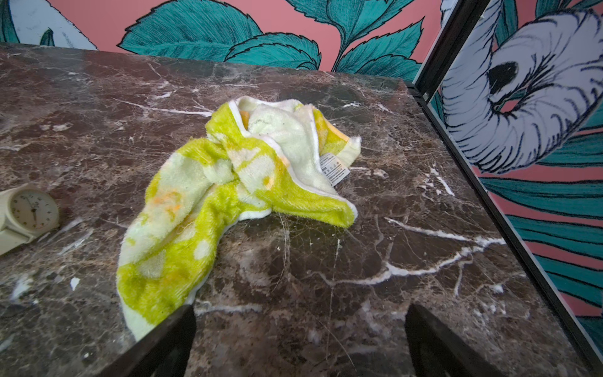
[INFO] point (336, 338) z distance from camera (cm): 14
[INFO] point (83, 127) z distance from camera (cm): 23
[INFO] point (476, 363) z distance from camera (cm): 6
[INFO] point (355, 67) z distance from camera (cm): 40
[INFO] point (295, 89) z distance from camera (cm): 32
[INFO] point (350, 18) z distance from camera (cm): 34
